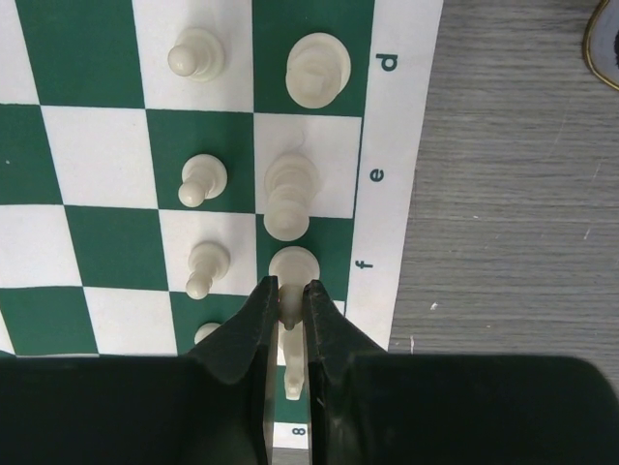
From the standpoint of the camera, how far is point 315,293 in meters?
0.124

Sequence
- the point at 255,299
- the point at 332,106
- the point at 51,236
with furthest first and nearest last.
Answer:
the point at 51,236 > the point at 332,106 > the point at 255,299

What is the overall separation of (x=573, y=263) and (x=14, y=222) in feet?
0.719

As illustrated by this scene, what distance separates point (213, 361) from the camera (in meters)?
0.074

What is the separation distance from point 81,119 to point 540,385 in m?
0.155

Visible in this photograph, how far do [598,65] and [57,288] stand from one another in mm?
214

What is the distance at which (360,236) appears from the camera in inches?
6.31

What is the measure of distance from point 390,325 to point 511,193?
0.233ft

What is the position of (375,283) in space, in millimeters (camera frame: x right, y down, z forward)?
(27, 20, 169)

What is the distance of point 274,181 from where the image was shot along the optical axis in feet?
0.459

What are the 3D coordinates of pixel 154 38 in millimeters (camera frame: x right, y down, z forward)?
(-49, -61, 131)

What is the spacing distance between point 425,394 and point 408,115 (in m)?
0.122

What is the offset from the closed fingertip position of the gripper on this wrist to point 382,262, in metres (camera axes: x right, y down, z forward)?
(0.036, -0.008, 0.016)

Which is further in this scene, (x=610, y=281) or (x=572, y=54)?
(x=610, y=281)

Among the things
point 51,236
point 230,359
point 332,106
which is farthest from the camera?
point 51,236

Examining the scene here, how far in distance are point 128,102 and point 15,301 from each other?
10.6 centimetres

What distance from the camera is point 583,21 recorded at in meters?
0.129

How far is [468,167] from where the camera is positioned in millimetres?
149

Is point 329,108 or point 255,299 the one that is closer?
point 255,299

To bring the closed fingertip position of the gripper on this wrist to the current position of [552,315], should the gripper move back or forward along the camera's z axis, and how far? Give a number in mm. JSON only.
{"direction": "forward", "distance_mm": 27}

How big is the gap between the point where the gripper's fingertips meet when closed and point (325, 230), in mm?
27

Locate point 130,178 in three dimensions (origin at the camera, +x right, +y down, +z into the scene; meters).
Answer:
(-0.066, -0.020, 0.151)

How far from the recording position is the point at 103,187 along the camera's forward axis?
0.153 meters

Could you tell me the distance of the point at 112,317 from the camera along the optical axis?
0.587 feet

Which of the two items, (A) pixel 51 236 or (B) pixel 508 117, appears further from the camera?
(A) pixel 51 236

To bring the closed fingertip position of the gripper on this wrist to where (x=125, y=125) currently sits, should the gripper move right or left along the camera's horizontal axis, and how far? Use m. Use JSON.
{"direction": "left", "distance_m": 0.057}

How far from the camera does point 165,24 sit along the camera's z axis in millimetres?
129
